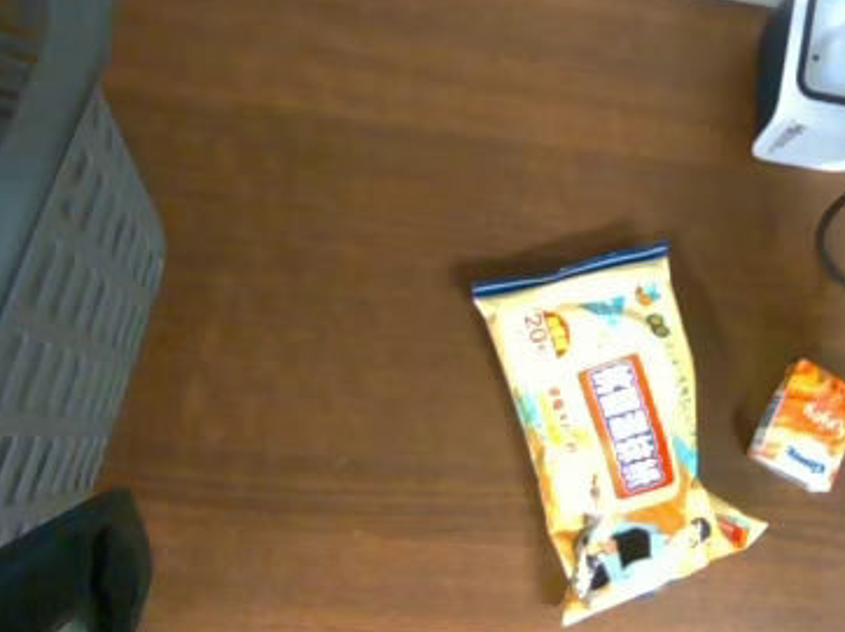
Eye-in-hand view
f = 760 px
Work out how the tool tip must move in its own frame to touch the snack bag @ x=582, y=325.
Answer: right: 36 mm; down: 185 mm; forward: 358 mm
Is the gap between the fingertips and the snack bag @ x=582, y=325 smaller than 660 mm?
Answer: yes
